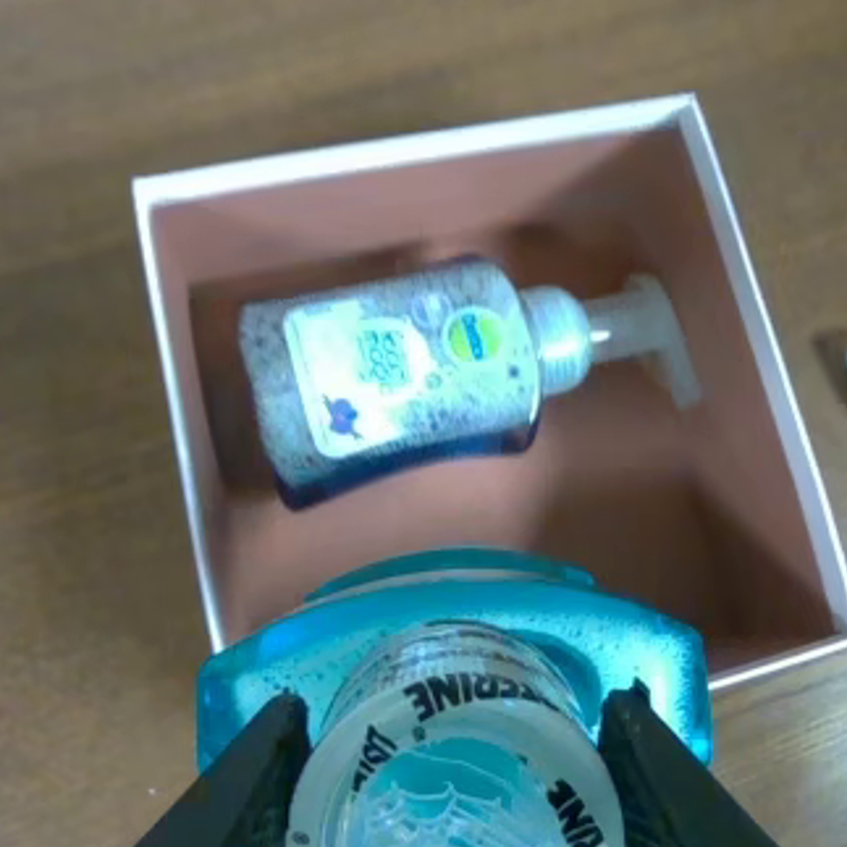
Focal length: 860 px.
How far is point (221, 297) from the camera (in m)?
0.355
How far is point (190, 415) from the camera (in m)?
0.265
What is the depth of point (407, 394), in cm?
30.7
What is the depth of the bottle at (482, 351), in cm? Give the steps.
Physical size ~ 16.5 cm
Edge pixels: (259, 410), (670, 303)
Size in pixels = sqrt((670 - 259)**2 + (410 - 303)**2) = 425 px
Distance from the camera = focal length * physical size / size in pixels = 860 * 16.5 / 425 = 33.4 cm
